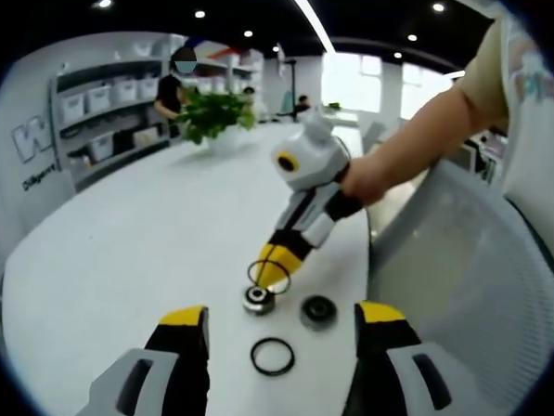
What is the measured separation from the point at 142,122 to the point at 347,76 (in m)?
4.559

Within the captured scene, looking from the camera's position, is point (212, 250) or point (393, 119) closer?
point (212, 250)

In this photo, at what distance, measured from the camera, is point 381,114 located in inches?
159.95

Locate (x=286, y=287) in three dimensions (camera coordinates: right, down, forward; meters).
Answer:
(0.011, 0.098, 0.232)

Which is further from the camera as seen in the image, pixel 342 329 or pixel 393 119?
pixel 393 119

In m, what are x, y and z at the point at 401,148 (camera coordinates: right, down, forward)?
(0.163, -0.081, 0.215)

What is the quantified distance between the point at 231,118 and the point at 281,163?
60.9 centimetres

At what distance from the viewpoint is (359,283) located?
0.796ft

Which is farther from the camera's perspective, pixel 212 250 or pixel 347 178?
pixel 212 250

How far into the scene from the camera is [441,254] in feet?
0.578

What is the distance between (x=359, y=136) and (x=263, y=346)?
1.366 m

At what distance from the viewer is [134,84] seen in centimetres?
136.7

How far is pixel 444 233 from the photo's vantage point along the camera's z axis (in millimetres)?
183

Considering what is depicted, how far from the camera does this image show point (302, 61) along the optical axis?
4.060 m

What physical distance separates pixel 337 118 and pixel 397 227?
11.573ft

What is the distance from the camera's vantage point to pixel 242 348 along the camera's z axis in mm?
171

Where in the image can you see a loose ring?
[271, 357]

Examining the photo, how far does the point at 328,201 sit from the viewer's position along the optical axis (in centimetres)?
19.8
